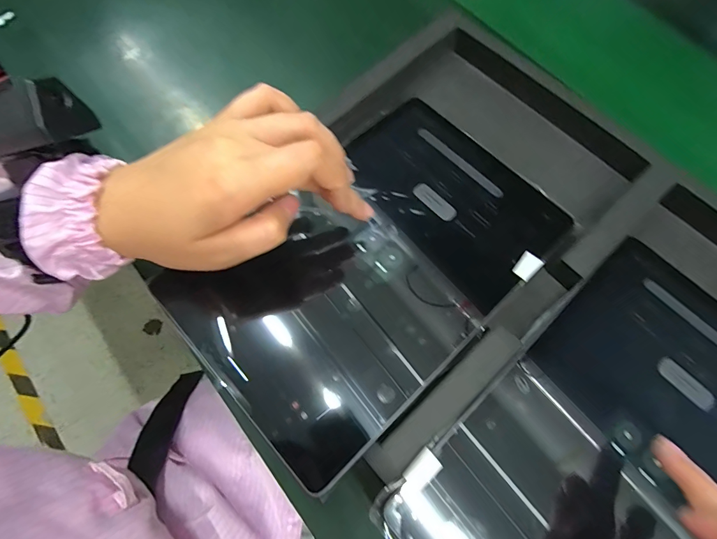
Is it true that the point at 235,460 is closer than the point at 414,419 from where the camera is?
No

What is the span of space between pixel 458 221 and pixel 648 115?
0.815 m

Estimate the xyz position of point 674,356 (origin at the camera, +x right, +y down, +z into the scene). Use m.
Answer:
(0.202, 0.056, 0.238)

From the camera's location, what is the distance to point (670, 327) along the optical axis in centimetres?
24.5

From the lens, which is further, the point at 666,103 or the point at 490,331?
the point at 666,103

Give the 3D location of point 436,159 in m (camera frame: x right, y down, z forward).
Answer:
(0.062, -0.087, 0.297)

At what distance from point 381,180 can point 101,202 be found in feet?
0.583

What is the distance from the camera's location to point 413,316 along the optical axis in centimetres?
24.0

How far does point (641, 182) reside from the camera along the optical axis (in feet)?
0.881

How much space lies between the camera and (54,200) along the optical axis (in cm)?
18.6

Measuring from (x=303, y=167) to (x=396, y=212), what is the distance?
0.368 feet

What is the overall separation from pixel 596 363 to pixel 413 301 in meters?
0.127

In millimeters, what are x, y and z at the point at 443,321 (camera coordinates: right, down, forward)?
(55, 33, 240)

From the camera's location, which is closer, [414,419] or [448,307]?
[414,419]

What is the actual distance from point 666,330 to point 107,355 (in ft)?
3.853

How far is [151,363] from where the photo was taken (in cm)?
100.0

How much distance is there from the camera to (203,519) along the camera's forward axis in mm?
288

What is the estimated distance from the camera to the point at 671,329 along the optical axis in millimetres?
245

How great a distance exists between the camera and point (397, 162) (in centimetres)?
29.2

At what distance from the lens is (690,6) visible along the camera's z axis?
2.218 feet

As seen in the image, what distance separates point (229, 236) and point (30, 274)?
11.8 centimetres

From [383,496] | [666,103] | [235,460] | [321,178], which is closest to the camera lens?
[321,178]

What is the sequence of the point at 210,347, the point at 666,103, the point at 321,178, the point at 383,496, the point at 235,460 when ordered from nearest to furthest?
1. the point at 321,178
2. the point at 383,496
3. the point at 210,347
4. the point at 235,460
5. the point at 666,103
